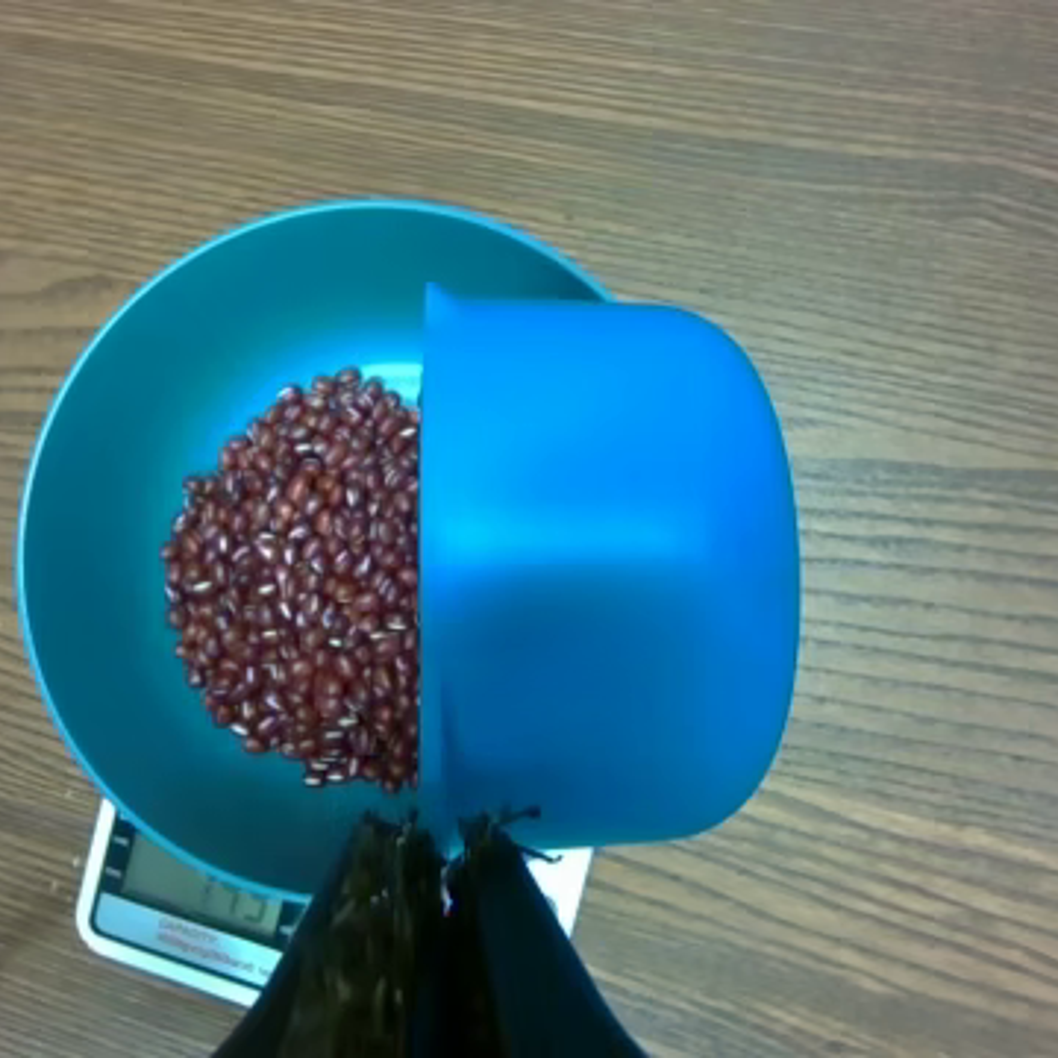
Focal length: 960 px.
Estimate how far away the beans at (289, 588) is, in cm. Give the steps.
Actual span ≈ 10.9 cm
Edge pixels: (288, 755), (291, 385)
Apparent span = √((291 − 288)² + (755 − 385)²) = 370 px
Depth = focal length × actual span / apparent span = 960 × 10.9 / 370 = 28.3 cm
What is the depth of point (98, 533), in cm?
25.7
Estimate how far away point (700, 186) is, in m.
0.335
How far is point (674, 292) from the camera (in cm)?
33.0
